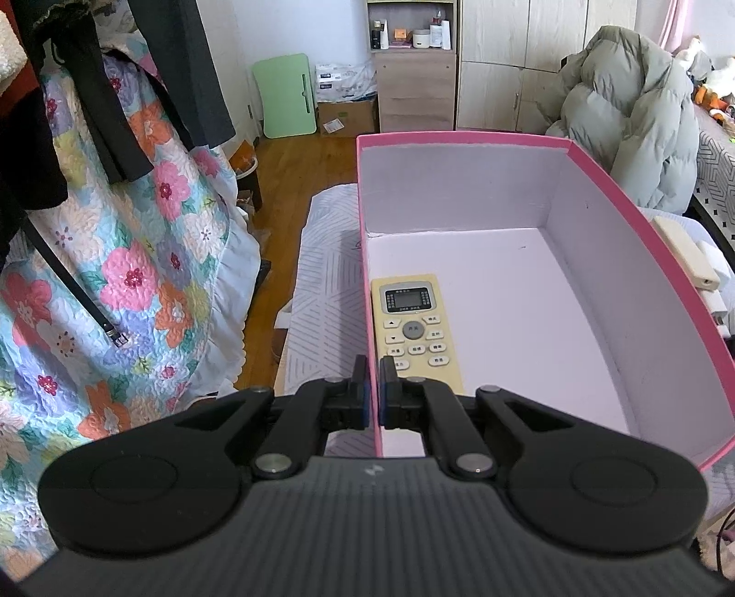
Q1. Tell me the distance from the viewpoint to pixel <484, 42>. Tell me briefly.
A1. It's 1.41 m away.

Q2. Tell me the distance from the viewpoint to pixel <307, 166>. Tell me briefly.
A2. It's 1.85 m away.

Q3. Tell me the distance from the viewpoint to pixel <398, 306>. Tell me briefly.
A3. It's 0.26 m away.

